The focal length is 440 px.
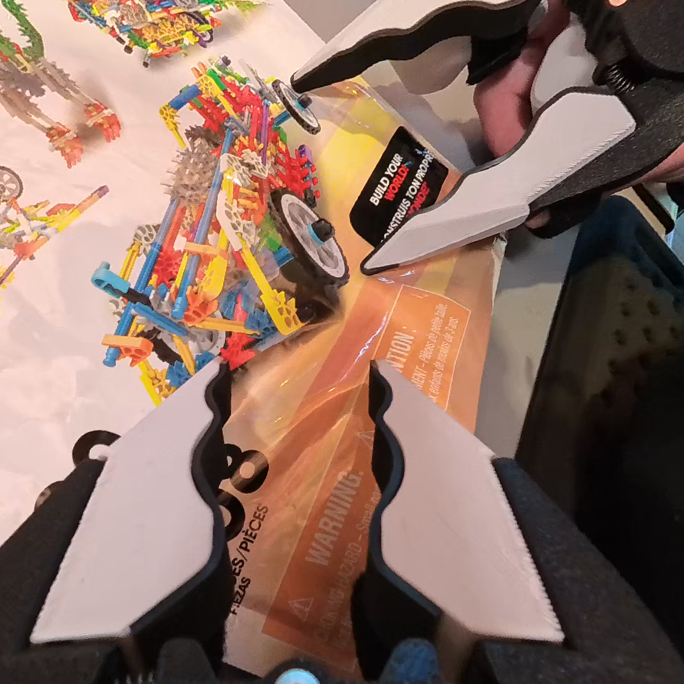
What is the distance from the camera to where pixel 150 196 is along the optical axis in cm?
16.0

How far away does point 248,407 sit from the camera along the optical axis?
0.498 ft

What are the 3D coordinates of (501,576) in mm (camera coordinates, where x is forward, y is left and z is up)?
(66, -25, -37)

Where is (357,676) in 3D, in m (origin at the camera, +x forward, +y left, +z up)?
(0.136, -0.005, -0.114)

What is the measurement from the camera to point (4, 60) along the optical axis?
14.9 centimetres

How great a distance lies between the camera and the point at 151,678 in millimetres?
57

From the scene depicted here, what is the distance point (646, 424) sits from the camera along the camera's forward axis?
238mm

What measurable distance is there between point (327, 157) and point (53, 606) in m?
0.20

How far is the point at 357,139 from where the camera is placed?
0.23 meters

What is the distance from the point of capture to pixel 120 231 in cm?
15.0

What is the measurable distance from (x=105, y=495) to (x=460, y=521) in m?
0.07

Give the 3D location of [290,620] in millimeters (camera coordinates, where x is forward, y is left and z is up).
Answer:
(132, 17, -92)

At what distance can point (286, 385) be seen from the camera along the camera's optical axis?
6.40 inches

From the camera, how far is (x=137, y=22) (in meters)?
0.18
